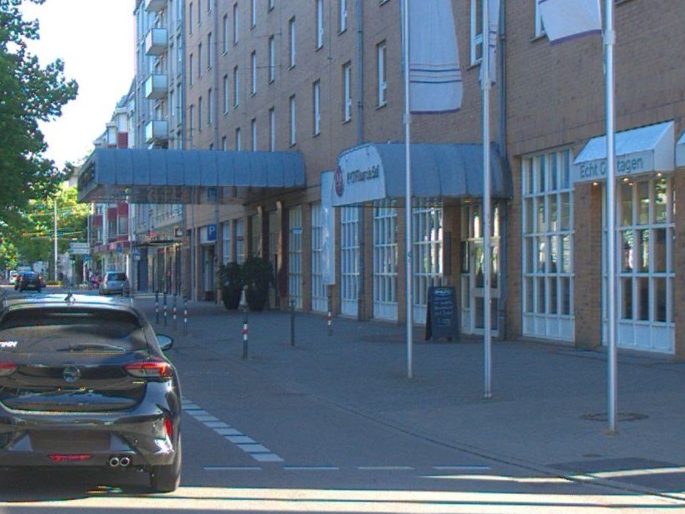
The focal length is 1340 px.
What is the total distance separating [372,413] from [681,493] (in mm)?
6162

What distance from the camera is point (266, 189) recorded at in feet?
163

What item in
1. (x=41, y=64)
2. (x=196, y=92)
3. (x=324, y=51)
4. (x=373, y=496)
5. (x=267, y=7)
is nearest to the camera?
(x=373, y=496)

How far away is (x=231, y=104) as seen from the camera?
63.4 metres

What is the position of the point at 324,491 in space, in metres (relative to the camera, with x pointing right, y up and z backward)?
(-0.14, -1.69, -10.11)

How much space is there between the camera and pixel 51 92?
36904mm

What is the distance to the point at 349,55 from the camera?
42.1m

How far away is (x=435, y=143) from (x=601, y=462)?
1776 cm

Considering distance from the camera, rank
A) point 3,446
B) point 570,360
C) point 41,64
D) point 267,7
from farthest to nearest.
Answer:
1. point 267,7
2. point 41,64
3. point 570,360
4. point 3,446

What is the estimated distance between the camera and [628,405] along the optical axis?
1597 cm

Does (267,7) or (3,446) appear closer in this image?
(3,446)

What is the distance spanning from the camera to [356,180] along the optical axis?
3070 centimetres

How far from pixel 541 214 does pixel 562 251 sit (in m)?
1.62

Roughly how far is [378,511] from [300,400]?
26.9 ft

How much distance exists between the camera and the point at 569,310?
26.8 meters

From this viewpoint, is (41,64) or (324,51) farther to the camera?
(324,51)

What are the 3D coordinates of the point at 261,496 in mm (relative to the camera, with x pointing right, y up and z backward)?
(-594, -1672, -9764)

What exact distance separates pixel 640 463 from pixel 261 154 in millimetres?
36894

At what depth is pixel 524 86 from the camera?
2833cm

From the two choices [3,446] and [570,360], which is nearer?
[3,446]

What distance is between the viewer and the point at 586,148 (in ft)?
81.7

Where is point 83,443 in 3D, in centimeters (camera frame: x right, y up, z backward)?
(-178, -122, -912)

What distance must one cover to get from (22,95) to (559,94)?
62.6 feet
